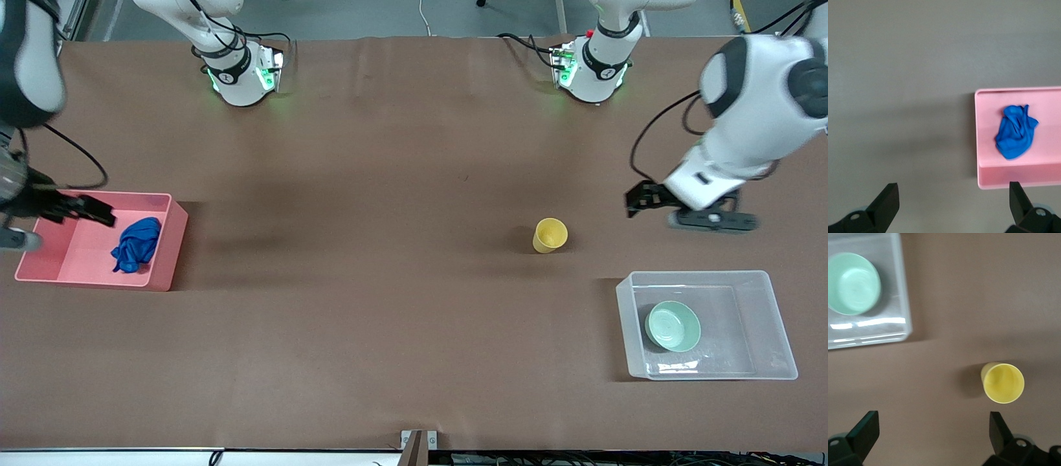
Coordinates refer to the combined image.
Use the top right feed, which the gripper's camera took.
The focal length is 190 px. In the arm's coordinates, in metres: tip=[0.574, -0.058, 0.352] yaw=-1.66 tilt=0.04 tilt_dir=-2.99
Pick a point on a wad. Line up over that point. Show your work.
Wad: pixel (1016, 132)
Where the gripper would land: (960, 118)
Error right in the picture ≈ 0.148 m
Error up in the picture ≈ -0.033 m
Picture right, in the arm's axes = (cos(yaw), sin(yaw)) = (cos(-1.66), sin(-1.66)) = (-0.089, -0.996)
Picture up, in the arm's axes = (-sin(yaw), cos(yaw)) = (0.996, -0.089)
Move = error right × picture right + error up × picture up = 0.148 × (-0.089, -0.996) + (-0.033) × (0.996, -0.089) = (-0.046, -0.144) m
Goal = tip + move = (0.574, -0.058) + (-0.046, -0.144) = (0.528, -0.202) m
Length of the move = √((-0.046)² + (-0.144)²) = 0.151 m
Lined up to begin with (within 0.02 m)? 0.151 ≥ 0.02, so no
